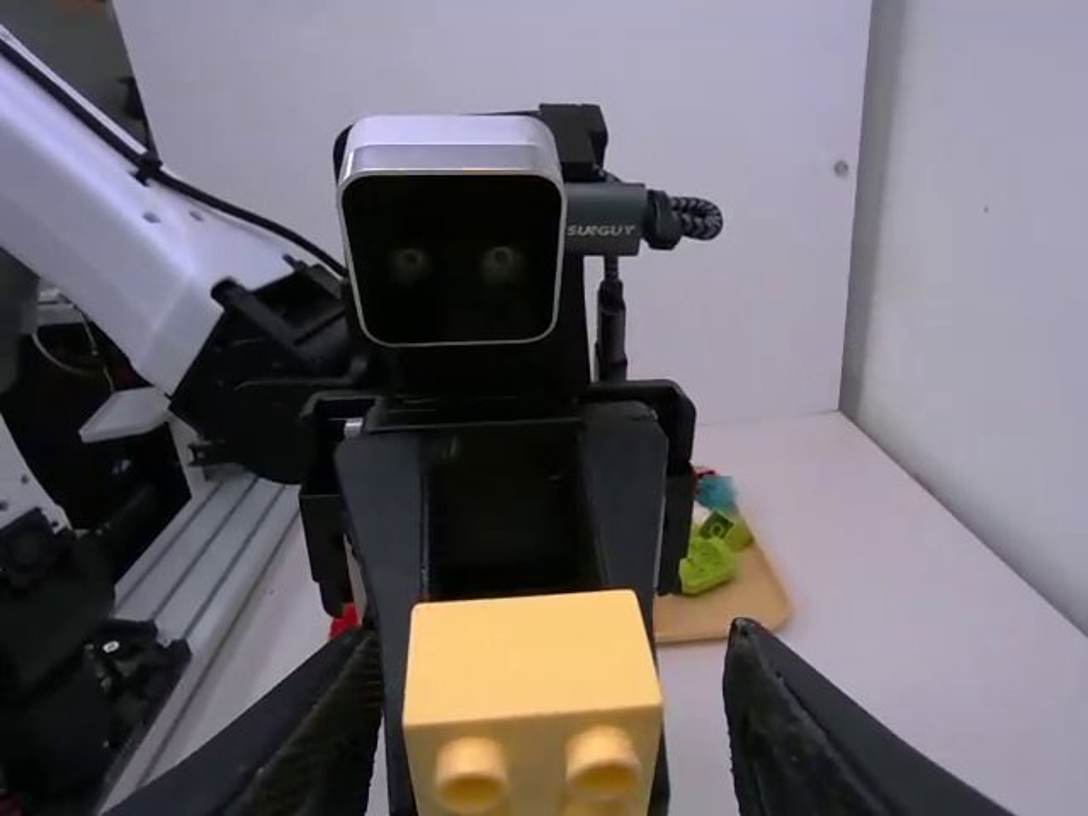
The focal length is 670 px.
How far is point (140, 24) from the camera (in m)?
0.658
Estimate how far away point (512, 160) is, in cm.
12.2
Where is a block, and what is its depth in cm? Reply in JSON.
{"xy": [531, 672], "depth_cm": 8.2}
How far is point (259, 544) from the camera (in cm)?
64.4
